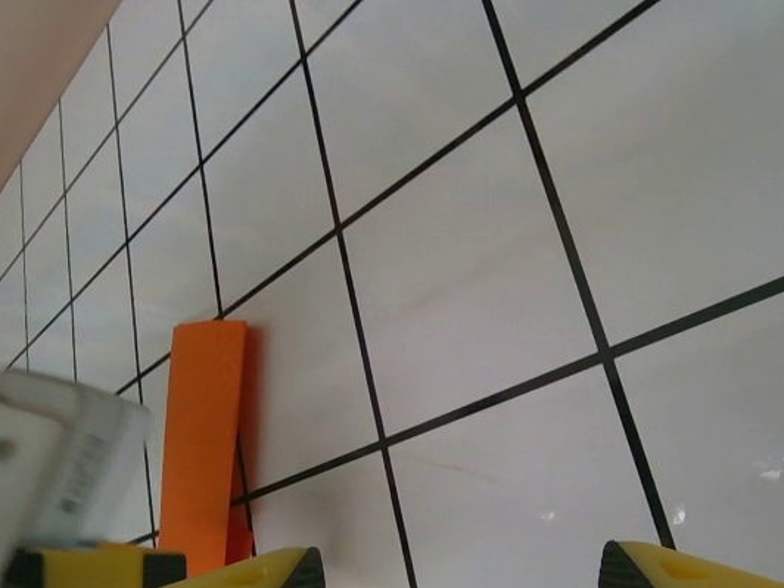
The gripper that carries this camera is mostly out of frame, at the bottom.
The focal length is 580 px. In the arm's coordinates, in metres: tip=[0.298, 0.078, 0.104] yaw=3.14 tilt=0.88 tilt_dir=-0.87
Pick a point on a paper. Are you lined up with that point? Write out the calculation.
Paper: pixel (201, 442)
Going straight down, the gripper lands at: (664, 519)
Gap right in the picture: about -0.236 m
Gap up in the picture: about 0.029 m
Picture right, in the arm's axes = (cos(yaw), sin(yaw)) = (cos(3.14), sin(3.14)) = (-1.000, 0.002)
Picture up, in the arm's axes = (-sin(yaw), cos(yaw)) = (-0.002, -1.000)
Move = gap right * picture right + gap up * picture up = -0.236 * (-1.000, 0.002) + 0.029 * (-0.002, -1.000) = (0.236, -0.029) m
Goal = tip + move = (0.298, 0.078) + (0.236, -0.029) = (0.534, 0.049) m
Distance to move = sqrt(0.236^2 + (-0.029)^2) = 0.238 m
Lined up (within 0.02 m)? 0.238 >= 0.02, so no
